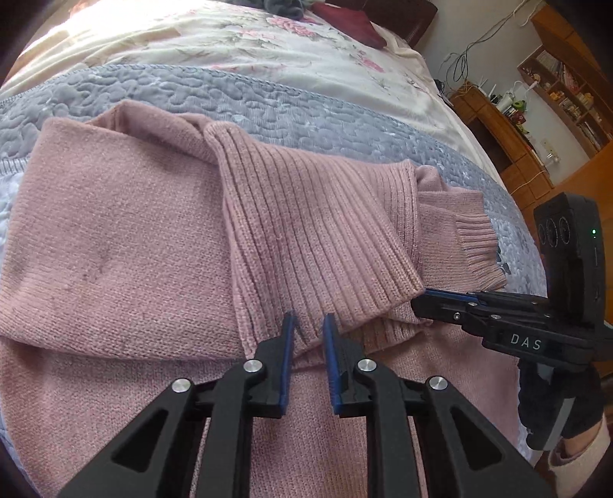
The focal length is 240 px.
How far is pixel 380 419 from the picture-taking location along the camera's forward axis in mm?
51

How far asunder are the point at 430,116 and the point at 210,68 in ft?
1.60

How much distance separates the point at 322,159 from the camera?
0.516 feet

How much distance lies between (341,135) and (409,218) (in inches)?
5.74

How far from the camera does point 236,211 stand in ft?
0.38

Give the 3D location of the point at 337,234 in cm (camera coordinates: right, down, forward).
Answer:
(1.8, -1.5, 13.3)

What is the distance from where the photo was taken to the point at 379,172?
18.4 centimetres

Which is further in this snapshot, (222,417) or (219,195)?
(219,195)

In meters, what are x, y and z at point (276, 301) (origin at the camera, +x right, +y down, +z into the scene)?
(-0.015, 0.020, 0.114)

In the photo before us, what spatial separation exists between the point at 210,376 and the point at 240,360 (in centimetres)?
1.7

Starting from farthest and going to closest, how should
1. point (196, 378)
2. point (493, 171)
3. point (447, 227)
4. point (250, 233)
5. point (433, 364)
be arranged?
point (493, 171) > point (447, 227) > point (433, 364) > point (250, 233) > point (196, 378)

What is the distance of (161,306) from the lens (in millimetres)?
92

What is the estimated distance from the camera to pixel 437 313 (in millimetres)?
148

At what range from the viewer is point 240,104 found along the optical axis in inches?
8.13

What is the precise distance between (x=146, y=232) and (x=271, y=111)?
19.8 centimetres

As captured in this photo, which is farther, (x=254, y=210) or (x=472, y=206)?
(x=472, y=206)

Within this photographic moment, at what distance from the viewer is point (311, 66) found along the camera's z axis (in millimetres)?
308
